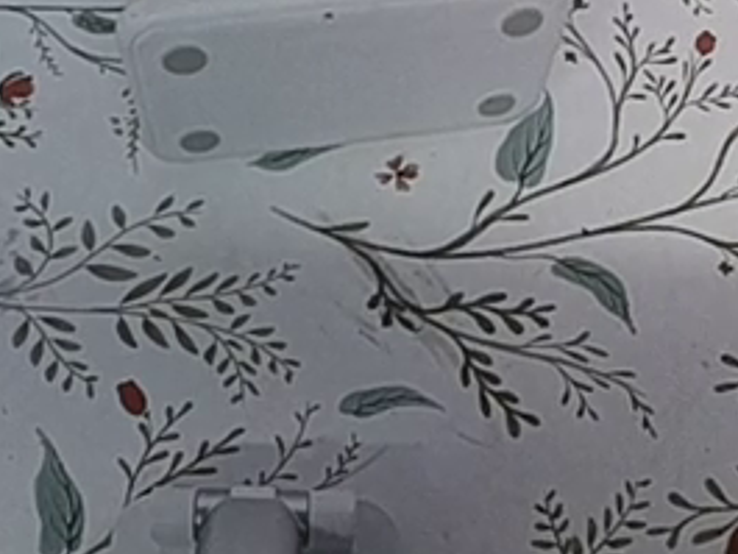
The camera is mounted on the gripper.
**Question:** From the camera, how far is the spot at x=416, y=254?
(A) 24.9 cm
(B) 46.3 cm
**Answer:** A

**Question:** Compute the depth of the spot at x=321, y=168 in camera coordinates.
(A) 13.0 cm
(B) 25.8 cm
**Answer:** B

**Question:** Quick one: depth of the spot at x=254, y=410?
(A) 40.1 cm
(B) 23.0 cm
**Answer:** B

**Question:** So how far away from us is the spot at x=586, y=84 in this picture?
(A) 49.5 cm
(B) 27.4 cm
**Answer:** B

